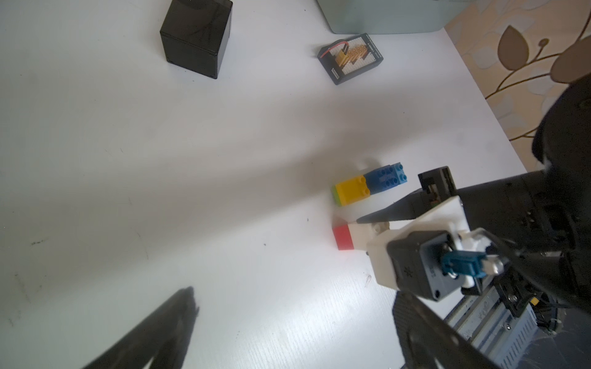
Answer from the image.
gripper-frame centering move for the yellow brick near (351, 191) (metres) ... 0.083 to the right, 0.056 down
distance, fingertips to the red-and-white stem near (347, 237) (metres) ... 0.208
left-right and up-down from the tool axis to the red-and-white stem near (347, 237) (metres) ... 0.074 to the right, 0.107 down
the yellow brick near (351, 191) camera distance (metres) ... 0.297
